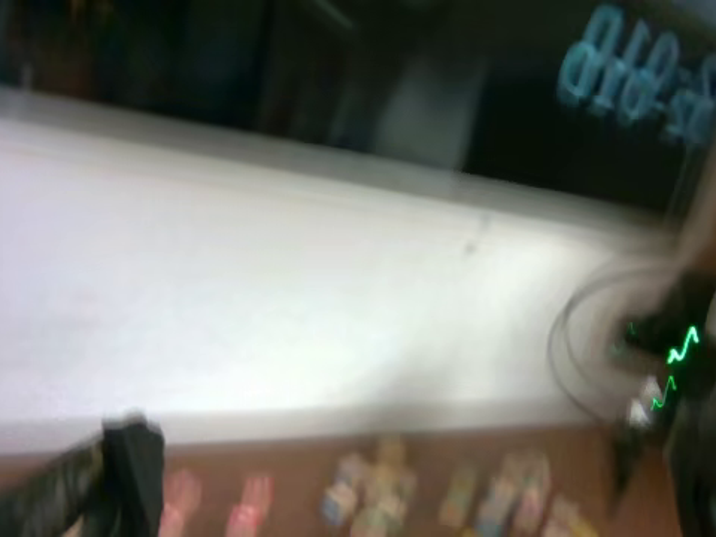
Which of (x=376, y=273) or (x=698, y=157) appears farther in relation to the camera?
(x=698, y=157)

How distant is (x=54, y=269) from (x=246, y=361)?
0.831 ft

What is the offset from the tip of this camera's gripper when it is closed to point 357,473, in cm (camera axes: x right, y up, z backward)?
(-0.7, -24.9, -57.5)

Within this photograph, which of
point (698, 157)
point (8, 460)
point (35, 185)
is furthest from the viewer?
point (698, 157)

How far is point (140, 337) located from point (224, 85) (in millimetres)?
323

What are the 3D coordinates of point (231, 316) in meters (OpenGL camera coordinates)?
(-0.165, -0.064, -0.658)

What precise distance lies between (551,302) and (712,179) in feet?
1.119

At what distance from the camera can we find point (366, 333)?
73.3 centimetres

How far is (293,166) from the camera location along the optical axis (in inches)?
24.29

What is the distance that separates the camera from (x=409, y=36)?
60.9cm

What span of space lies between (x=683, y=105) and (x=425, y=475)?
748mm

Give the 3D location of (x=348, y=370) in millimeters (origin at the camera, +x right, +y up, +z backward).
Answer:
(-13, -156, -744)

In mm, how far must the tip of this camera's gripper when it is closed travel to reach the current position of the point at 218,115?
548

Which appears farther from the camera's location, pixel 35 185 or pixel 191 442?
pixel 191 442

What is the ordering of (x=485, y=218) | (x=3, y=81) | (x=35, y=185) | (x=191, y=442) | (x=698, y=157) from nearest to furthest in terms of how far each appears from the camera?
1. (x=3, y=81)
2. (x=35, y=185)
3. (x=191, y=442)
4. (x=485, y=218)
5. (x=698, y=157)

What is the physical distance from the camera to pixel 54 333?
594mm

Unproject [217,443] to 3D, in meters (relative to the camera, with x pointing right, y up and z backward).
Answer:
(-0.192, -0.241, -0.683)

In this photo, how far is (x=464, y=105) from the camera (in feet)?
2.169

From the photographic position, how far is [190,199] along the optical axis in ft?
1.958

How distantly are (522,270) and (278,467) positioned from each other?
0.486 m

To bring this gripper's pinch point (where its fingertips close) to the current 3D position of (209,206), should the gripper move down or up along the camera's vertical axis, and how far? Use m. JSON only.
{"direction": "up", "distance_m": 0.109}

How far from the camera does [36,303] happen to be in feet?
1.899

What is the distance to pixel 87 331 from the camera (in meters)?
0.605

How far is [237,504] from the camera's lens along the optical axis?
579mm

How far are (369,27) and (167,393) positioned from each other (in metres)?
0.534

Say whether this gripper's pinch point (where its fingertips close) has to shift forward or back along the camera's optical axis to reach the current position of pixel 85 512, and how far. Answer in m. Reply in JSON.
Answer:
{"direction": "back", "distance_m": 0.018}

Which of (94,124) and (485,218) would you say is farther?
(485,218)
